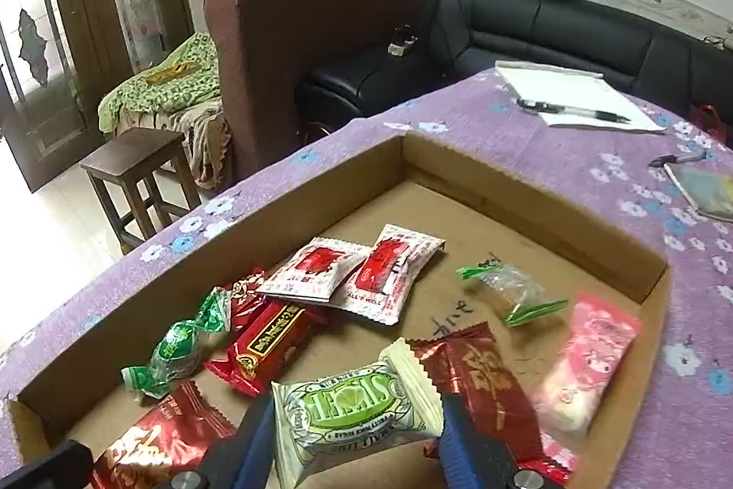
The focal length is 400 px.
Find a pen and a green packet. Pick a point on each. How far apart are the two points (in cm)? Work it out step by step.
Pen: pixel (524, 104), depth ≈ 38.7 cm
Green packet: pixel (383, 405), depth ≈ 10.8 cm
Gap across the image ≈ 30.7 cm
Depth gap = 38.7 - 10.8 = 27.9 cm
Total distance = √(gap across the image² + depth gap²) = √(30.7² + 27.9²) = 41.5 cm
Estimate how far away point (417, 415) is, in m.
0.110
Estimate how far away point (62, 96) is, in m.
1.947
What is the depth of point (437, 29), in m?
1.233
